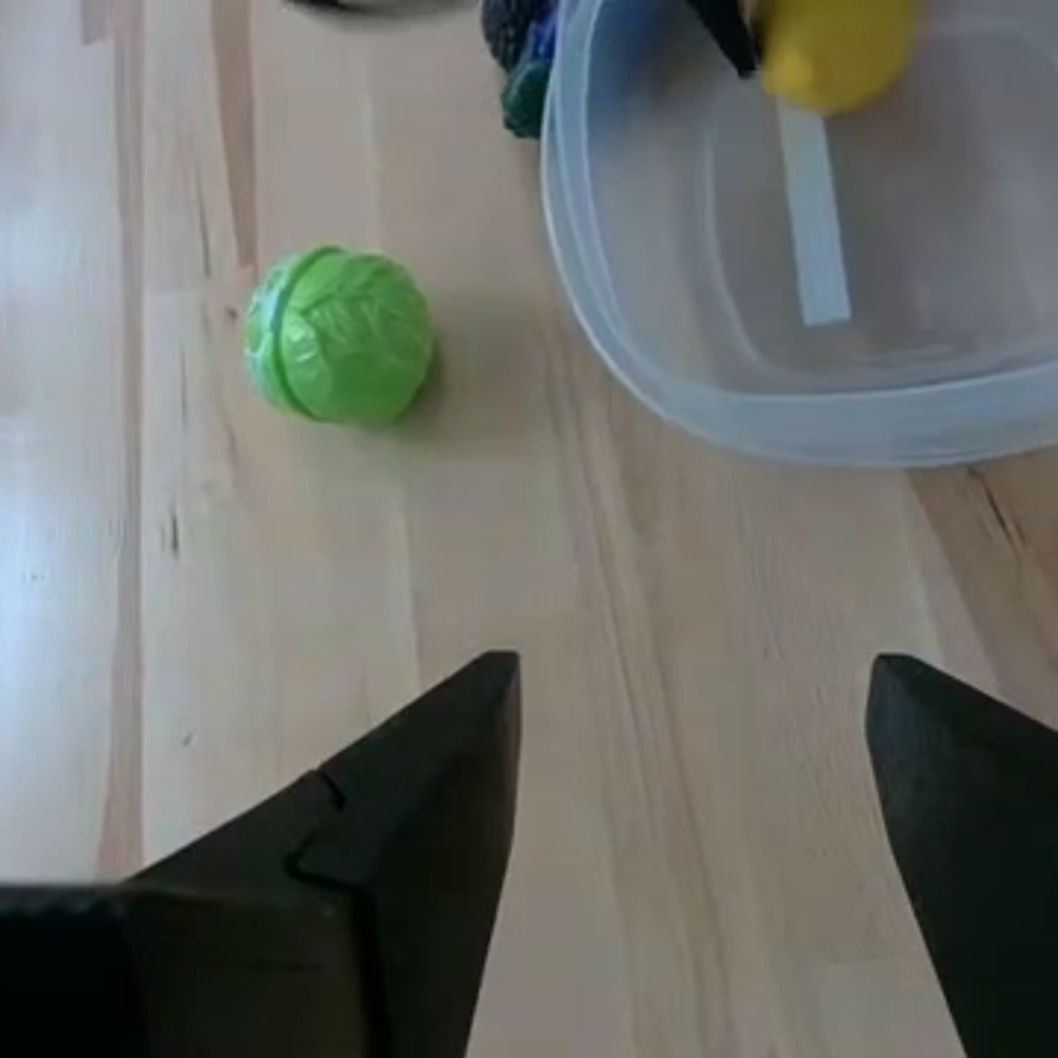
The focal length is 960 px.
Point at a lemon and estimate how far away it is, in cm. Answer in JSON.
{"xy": [839, 42], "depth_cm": 24.6}
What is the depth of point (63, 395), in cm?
31.2
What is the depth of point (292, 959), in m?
0.047
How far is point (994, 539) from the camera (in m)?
0.227
